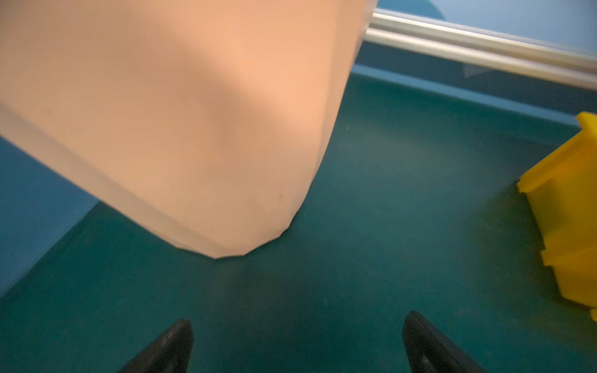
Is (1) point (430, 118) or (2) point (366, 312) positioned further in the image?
(1) point (430, 118)

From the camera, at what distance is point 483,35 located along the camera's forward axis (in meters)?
0.28

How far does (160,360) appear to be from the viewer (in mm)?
70

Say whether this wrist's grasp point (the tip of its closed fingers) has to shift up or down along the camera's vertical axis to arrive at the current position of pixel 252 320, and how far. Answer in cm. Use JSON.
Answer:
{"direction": "down", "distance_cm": 3.6}

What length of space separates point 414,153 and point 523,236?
13.5cm

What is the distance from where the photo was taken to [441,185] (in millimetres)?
247

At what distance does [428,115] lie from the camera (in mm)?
323

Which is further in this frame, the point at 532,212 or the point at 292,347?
the point at 532,212

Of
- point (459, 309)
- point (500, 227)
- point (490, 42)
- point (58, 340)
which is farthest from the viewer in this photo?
point (490, 42)

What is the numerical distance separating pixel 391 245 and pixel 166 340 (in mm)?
186

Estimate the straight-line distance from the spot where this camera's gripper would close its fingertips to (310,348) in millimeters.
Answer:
78

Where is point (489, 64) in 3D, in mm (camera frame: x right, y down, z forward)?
(264, -170, 283)

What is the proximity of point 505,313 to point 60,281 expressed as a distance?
0.36 metres

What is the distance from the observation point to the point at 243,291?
16.8 cm

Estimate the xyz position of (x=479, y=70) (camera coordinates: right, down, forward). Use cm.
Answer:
(28.6, -18.5, 32.4)

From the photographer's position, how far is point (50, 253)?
0.566 ft

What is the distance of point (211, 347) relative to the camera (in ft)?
0.48

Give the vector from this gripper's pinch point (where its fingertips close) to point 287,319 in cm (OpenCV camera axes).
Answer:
(-0.5, 3.6, 6.6)

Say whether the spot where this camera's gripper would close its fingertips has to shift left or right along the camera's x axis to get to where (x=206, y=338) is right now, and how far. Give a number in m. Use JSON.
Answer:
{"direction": "left", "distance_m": 0.063}

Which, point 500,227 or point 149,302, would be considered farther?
point 500,227

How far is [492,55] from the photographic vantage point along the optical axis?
0.28 m

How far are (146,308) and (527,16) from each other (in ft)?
1.78

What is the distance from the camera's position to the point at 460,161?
0.896 feet

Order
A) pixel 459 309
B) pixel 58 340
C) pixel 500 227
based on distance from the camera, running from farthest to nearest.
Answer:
pixel 500 227, pixel 459 309, pixel 58 340

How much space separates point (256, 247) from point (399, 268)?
0.13 metres

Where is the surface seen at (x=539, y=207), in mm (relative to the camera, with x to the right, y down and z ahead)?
(271, 10, 232)

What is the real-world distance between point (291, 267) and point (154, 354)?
0.397ft
